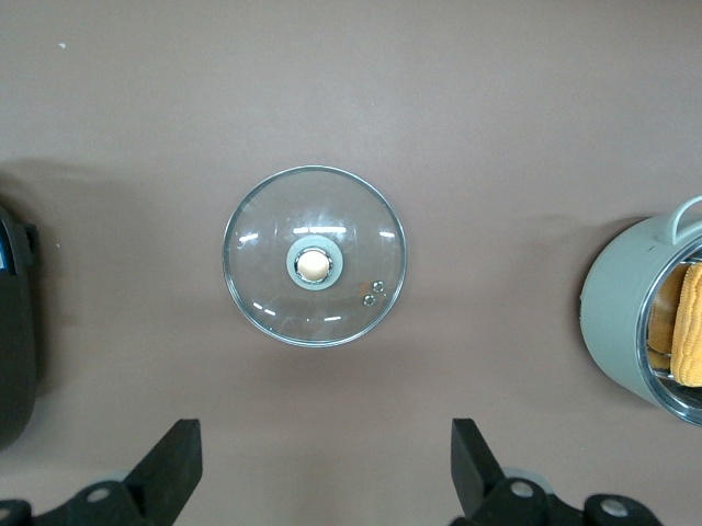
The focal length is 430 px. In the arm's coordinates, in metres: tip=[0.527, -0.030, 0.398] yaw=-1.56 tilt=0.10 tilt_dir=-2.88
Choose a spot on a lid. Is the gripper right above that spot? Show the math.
Lid: at (315, 252)
Going straight down, the gripper lands at: (339, 263)
Offset right in the picture ≈ -0.029 m
Offset up in the picture ≈ 0.016 m
Picture right, in the arm's axes = (cos(yaw), sin(yaw)) = (cos(-1.56), sin(-1.56)) = (0.011, -1.000)
Picture up, in the arm's axes = (-sin(yaw), cos(yaw)) = (1.000, 0.011)
Move = offset right × picture right + offset up × picture up = -0.029 × (0.011, -1.000) + 0.016 × (1.000, 0.011) = (0.016, 0.029) m
New position = tip + move = (0.527, -0.030) + (0.016, 0.029) = (0.543, -0.001) m
Length of the move = √(0.016² + 0.029²) = 0.033 m
Lined up (within 0.02 m)? 0.033 ≥ 0.02, so no
